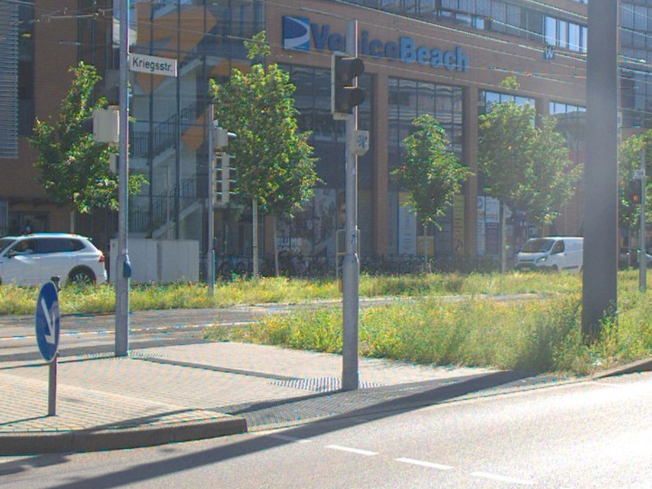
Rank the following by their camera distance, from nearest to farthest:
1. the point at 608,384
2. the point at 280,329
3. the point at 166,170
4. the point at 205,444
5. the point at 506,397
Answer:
the point at 205,444, the point at 506,397, the point at 608,384, the point at 280,329, the point at 166,170

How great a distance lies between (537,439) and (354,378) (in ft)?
10.0

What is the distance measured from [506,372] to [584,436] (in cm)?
390

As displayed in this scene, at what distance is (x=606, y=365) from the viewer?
14327 mm

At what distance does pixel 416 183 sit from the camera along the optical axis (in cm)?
5841

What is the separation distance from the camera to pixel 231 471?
8.19m

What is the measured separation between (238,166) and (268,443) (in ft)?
85.0

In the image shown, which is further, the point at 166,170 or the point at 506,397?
the point at 166,170

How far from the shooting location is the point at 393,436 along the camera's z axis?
983 cm

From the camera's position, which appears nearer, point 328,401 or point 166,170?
point 328,401

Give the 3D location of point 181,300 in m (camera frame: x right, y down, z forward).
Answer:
(-3.24, 1.21, 28.50)

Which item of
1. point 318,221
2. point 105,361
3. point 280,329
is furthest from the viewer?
point 318,221

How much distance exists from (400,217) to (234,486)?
63.4 m

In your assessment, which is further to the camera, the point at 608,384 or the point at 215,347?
the point at 215,347

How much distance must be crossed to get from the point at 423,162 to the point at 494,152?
1598 centimetres

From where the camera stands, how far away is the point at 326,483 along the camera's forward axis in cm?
786

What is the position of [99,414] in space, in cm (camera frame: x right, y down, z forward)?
(-174, 125, 981)

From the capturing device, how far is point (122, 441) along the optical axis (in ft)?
30.0

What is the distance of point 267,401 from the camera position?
36.9 feet

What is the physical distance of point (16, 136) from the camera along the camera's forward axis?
5055cm

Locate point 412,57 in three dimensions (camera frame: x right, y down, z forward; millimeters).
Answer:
(4909, -10013, 70842)

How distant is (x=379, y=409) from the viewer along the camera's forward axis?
11.1 meters

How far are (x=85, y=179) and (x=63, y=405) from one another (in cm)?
3461
